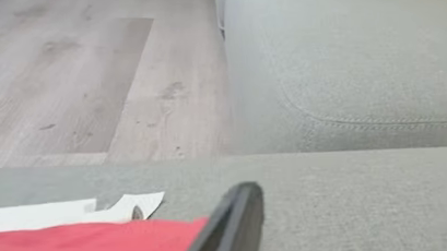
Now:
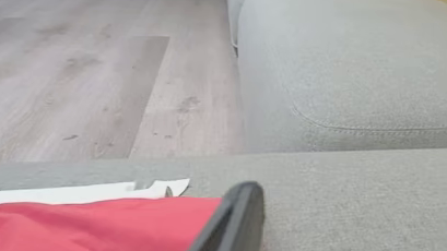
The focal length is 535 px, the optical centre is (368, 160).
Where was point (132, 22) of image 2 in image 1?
[114, 3]
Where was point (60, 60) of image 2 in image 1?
[38, 44]
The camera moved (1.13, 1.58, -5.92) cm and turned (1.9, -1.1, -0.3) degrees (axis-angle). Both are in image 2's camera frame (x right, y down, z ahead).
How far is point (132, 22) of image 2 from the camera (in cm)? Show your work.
Match in image 1: (114, 3)
Lens distortion: small
With the camera's turn undone = (114, 3) rotated by (-1.9, 1.1, 0.3) degrees = (129, 22)
Parallax in x = 129 - 132 = -3 px, too small to triangulate
Depth by eye ≈ 237.5 cm
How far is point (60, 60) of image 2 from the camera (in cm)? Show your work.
Match in image 1: (38, 44)
Lens distortion: too large to triangulate
Depth by eye ≈ 178.5 cm
